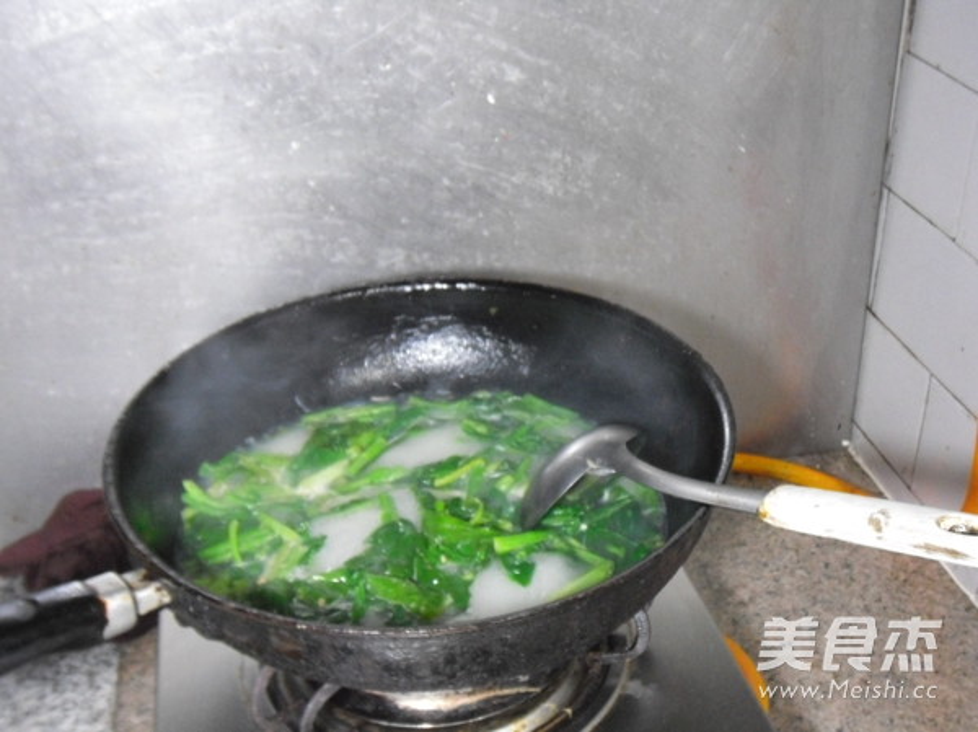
(1) Would you say the black wok lies more than 200 cm from where the camera is?
a. Yes
b. No
Solution: b.
(2) Please report the distance between the lens and the soup broth.
a. 86.4 cm
b. 60.6 cm
Solution: a.
(3) Distance of the spot at <263, 176> from the lens?
a. 201.1 cm
b. 93.5 cm
Solution: b.
(4) What's the distance to the spot at <660, 56> from the camera position?
a. 92.9 cm
b. 184.3 cm
Solution: a.
